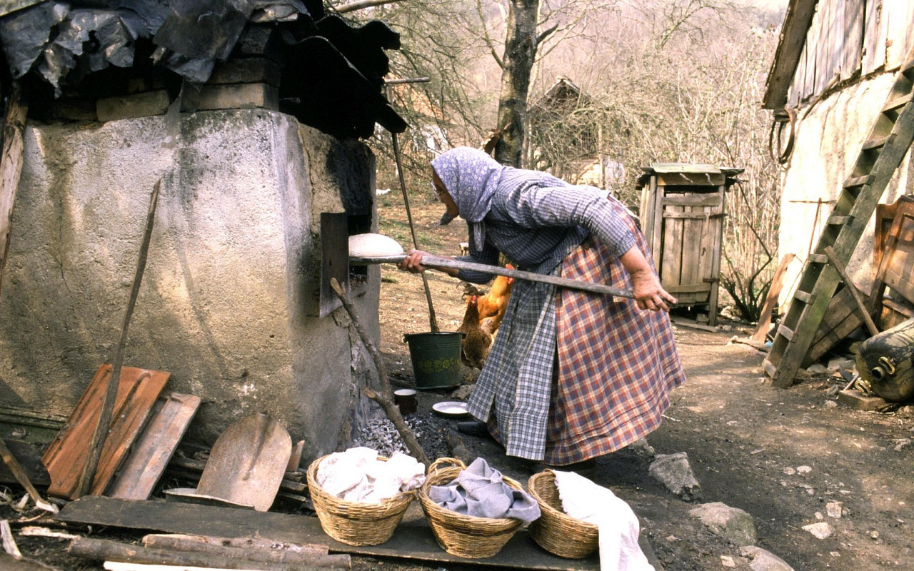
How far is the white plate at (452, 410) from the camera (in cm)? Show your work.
Edge pixels: (432, 409), (467, 409)
Actual span ≈ 23.4 cm
Span in the image = 467 - 432 = 35 px
Focal length ≈ 670 px
Depth = focal length · actual span / span in the image = 670 · 23.4 / 35 = 447.9 cm
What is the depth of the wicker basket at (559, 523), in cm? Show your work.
Edge pixels: (529, 477), (591, 555)
Actual span ≈ 38.5 cm
Span in the image = √((591 - 529)² + (555 - 477)²) = 100 px
Depth = focal length · actual span / span in the image = 670 · 38.5 / 100 = 257.9 cm
